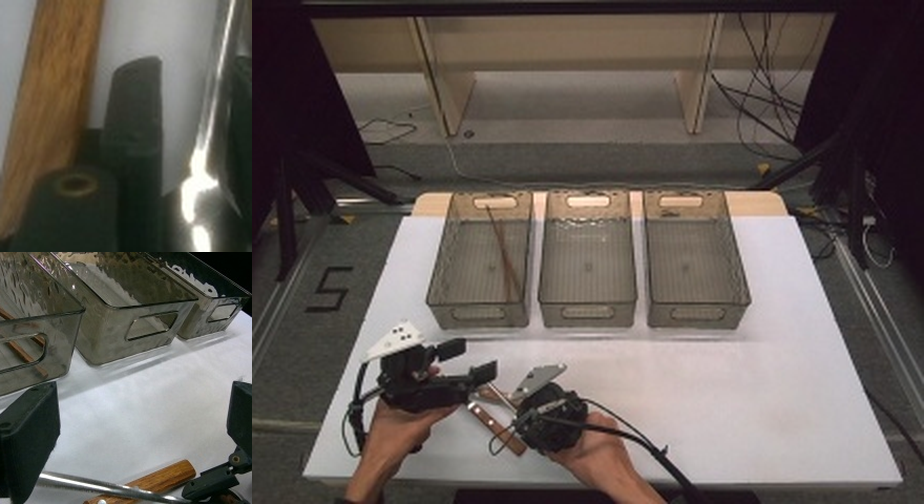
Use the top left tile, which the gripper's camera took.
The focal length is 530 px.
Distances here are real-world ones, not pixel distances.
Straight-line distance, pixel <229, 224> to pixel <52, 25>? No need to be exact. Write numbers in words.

Two inches

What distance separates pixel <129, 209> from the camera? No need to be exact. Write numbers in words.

Three inches

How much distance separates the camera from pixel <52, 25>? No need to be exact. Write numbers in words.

Four inches

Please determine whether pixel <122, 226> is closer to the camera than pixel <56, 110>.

Yes

